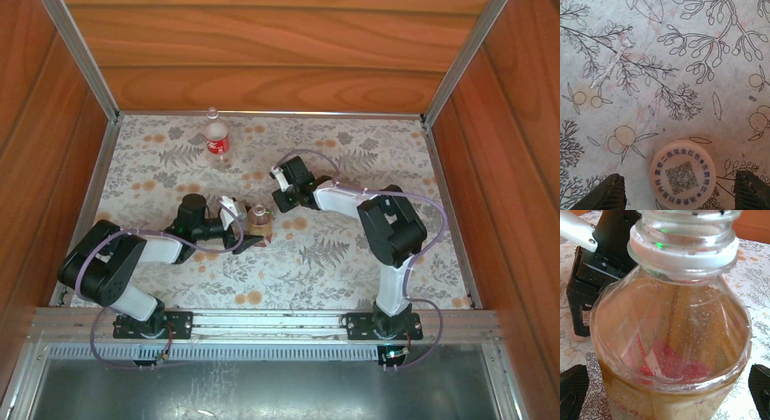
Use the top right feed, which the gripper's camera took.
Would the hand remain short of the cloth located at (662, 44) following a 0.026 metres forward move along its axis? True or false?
True
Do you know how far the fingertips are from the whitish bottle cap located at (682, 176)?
0.4 inches
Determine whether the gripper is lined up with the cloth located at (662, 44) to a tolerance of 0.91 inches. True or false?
False
